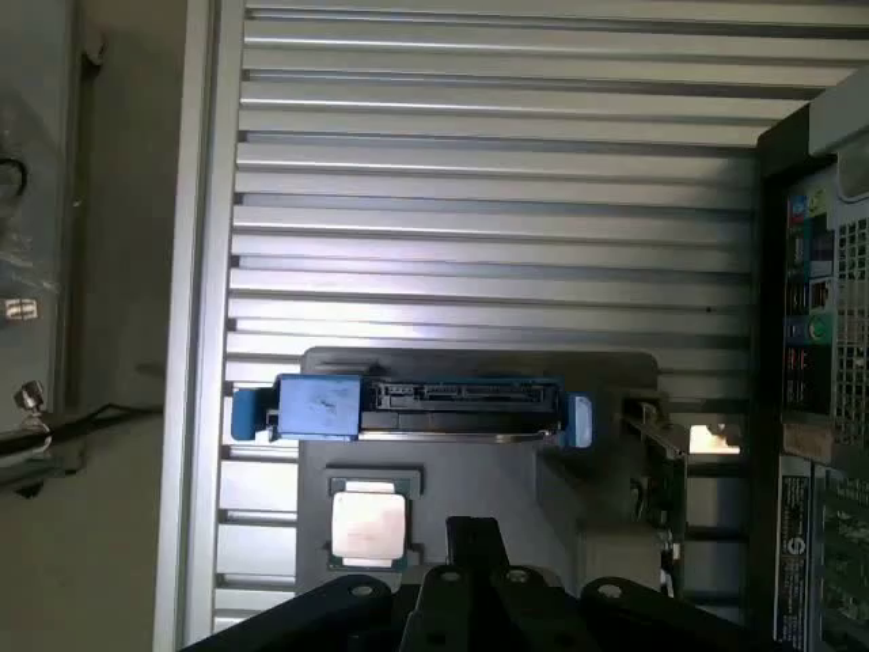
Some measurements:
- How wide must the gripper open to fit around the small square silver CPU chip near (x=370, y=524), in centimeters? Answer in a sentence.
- From the image, the width of the small square silver CPU chip near (x=370, y=524) is estimated at 4.3 centimeters.
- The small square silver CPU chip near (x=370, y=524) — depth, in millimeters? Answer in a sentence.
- The small square silver CPU chip near (x=370, y=524) lies at roughly 304 millimeters from the camera.
